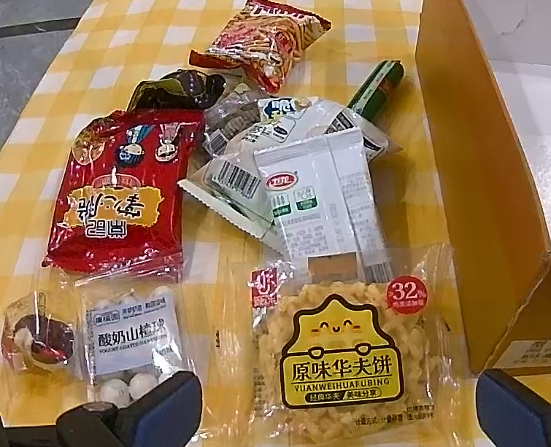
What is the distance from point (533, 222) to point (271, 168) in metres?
0.165

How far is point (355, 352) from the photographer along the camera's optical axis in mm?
253

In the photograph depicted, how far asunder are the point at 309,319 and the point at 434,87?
0.209 metres

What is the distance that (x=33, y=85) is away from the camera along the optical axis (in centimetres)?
114.8

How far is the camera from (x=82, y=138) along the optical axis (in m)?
0.353

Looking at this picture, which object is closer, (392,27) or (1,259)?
(1,259)

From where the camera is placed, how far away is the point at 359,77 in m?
0.435

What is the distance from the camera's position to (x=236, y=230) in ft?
1.129

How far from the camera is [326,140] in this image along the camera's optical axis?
1.061ft

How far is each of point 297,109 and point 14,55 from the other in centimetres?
119.7

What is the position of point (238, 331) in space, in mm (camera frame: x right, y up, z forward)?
(-21, -60, 300)

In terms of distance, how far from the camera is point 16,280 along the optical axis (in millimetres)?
329

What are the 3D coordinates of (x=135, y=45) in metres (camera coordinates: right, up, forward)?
(-0.135, 0.167, 0.484)

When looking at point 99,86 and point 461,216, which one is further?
point 99,86

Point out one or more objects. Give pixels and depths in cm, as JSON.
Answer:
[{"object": "red bag", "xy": [121, 201], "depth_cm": 33.4}, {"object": "yellow waffle-cake pack", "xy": [344, 362], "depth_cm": 25.2}, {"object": "orange chips bag", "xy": [263, 41], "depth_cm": 41.7}]

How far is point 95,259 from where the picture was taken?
0.324 m

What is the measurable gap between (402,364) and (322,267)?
0.213 feet

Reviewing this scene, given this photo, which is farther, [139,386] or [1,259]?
[1,259]
